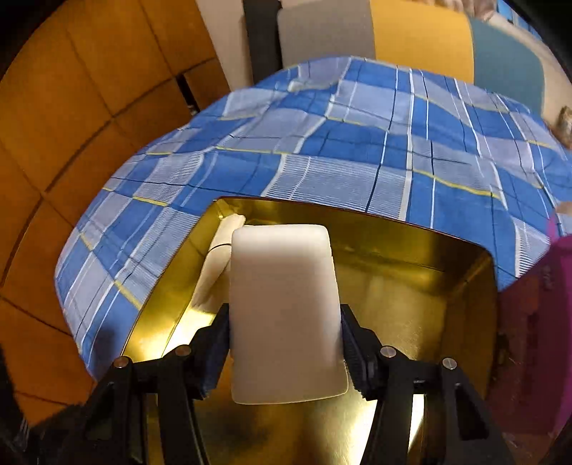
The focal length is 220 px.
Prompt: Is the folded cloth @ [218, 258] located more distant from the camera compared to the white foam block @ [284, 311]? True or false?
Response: True

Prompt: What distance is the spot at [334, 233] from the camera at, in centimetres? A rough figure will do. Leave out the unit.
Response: 21

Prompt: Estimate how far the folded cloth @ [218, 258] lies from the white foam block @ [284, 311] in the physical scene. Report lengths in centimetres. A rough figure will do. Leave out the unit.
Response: 13

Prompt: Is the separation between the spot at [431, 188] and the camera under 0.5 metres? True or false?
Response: True

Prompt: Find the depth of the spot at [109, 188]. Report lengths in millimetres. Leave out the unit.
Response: 509

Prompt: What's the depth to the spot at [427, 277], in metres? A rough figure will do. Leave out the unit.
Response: 0.18

